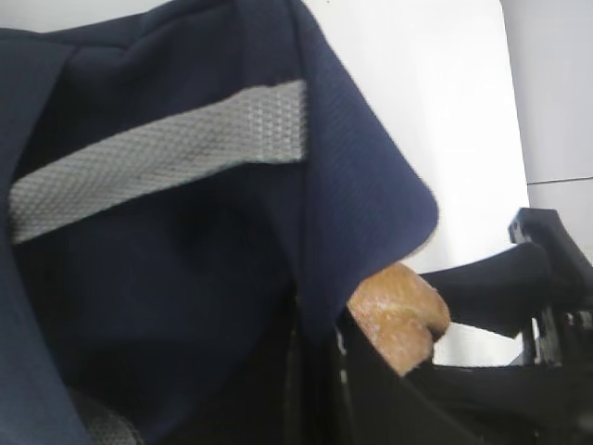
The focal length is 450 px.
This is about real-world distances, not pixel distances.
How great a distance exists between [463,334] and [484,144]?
0.261 meters

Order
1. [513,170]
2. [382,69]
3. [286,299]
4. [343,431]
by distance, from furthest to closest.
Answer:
1. [513,170]
2. [382,69]
3. [286,299]
4. [343,431]

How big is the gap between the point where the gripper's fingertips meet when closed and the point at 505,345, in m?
0.639

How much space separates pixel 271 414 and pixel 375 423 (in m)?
0.015

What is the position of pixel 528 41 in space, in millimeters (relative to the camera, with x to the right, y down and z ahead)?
(367, -263, 728)

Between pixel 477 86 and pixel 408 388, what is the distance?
639mm

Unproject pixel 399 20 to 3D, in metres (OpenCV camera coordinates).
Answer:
(0.117, -0.211, 0.521)

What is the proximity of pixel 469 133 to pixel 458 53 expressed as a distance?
10.7cm

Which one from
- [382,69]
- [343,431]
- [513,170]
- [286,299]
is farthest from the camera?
[513,170]

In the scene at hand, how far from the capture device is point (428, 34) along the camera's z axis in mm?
559

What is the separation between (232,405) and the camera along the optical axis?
0.229 ft

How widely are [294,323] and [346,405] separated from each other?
0.030 m

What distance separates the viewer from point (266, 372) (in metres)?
0.080

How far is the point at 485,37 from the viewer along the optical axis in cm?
65.7

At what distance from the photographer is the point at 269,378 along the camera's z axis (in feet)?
0.257

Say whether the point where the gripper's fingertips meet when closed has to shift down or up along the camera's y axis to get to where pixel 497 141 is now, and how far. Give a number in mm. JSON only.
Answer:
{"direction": "up", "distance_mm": 132}

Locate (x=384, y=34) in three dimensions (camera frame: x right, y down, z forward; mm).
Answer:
(97, -189, 502)

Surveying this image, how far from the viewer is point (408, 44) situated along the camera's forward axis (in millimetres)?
530

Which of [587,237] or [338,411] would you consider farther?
[587,237]

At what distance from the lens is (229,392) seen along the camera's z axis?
7.4cm

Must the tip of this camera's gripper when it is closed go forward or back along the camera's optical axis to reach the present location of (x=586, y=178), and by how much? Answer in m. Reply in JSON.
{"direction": "forward", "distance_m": 0.589}

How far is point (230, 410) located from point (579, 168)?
792mm

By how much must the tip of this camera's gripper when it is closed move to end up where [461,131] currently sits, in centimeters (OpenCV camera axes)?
(21.5, -13.5, 48.3)

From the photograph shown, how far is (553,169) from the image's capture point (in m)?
0.741

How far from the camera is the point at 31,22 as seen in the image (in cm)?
27.7

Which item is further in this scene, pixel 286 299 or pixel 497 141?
pixel 497 141

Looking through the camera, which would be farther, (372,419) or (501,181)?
(501,181)
